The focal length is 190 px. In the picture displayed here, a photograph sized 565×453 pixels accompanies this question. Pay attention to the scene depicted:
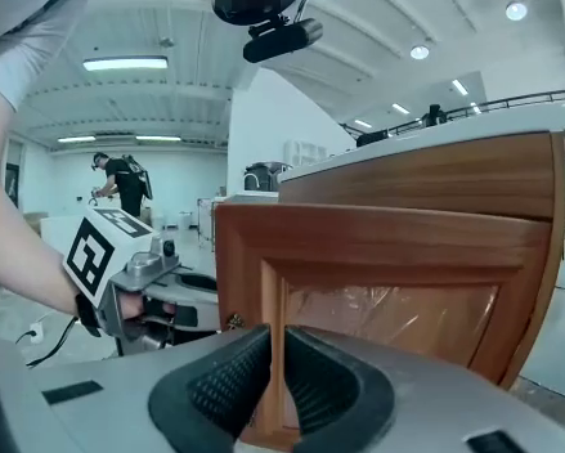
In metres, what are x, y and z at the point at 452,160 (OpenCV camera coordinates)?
(0.182, -0.071, 0.163)

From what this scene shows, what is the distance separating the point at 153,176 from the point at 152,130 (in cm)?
145.2

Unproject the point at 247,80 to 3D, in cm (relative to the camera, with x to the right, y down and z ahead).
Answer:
(-54.7, -234.9, 265.7)

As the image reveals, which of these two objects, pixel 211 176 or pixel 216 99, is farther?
pixel 211 176

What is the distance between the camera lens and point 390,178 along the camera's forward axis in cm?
24.8

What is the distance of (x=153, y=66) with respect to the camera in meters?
1.91

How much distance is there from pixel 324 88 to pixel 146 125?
7.50 meters

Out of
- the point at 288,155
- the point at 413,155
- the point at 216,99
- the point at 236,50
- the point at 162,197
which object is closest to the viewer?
the point at 413,155

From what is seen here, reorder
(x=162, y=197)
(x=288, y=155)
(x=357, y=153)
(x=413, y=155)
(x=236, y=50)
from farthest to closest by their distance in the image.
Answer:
(x=162, y=197)
(x=288, y=155)
(x=236, y=50)
(x=357, y=153)
(x=413, y=155)

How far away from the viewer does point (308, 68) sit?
21.112 feet

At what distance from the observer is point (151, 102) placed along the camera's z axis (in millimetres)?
3372

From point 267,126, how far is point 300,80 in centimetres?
534.0

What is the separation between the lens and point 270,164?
2.82 m

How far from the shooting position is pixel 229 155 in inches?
120.51

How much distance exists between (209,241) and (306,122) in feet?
11.66

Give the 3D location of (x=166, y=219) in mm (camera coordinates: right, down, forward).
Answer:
(-3686, -229, 5615)

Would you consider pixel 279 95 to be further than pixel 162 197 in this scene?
No

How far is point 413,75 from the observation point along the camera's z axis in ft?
17.17

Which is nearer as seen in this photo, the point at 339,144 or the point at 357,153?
the point at 357,153

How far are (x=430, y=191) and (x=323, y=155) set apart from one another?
484.5 cm

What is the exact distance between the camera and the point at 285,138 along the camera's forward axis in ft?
13.45

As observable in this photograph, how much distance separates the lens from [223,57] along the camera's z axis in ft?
7.72

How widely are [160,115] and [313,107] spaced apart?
390.4 cm
